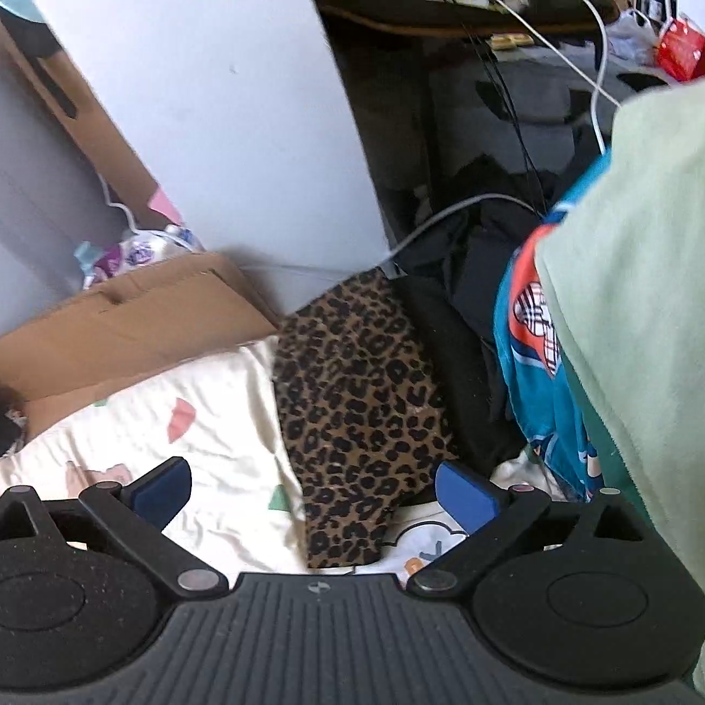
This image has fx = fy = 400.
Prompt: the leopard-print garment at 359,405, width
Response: approx. 19.7 cm

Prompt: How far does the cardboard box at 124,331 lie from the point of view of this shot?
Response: approx. 59.1 cm

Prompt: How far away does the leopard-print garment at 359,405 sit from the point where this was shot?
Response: approx. 47.2 cm

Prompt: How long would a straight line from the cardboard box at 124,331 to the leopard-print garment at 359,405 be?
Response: approx. 39.5 cm

